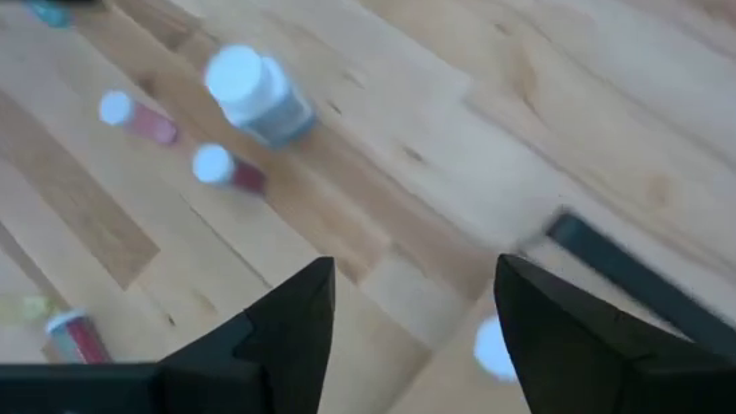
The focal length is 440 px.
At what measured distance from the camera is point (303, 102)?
330 millimetres

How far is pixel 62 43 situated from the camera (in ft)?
1.40

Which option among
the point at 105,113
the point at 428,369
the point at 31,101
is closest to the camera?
the point at 428,369

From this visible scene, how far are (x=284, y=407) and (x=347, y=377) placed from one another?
25.8cm

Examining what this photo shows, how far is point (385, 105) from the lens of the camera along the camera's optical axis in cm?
33.8

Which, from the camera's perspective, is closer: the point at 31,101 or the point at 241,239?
the point at 241,239

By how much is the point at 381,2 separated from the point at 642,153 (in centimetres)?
22.8

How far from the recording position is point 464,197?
0.31m

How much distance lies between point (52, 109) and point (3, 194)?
92 mm

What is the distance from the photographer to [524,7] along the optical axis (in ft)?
1.07

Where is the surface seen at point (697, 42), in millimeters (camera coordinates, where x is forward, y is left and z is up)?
(293, -227, 114)

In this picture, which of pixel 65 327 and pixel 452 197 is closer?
pixel 452 197

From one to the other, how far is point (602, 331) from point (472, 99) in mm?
278

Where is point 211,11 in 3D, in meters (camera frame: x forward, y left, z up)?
(0.392, 0.141, 0.177)

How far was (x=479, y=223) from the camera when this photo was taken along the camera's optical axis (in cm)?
30.8

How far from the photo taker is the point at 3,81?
434 millimetres

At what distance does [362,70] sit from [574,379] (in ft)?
1.02

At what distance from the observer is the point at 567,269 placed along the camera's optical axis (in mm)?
288

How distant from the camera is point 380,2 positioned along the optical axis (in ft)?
1.16

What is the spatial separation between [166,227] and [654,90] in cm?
38.4

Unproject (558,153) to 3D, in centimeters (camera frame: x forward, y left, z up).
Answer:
(30.3, -13.3, 3.8)

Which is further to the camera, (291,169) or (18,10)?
(18,10)

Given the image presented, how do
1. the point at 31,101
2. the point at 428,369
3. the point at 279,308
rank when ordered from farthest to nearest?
the point at 31,101 → the point at 428,369 → the point at 279,308
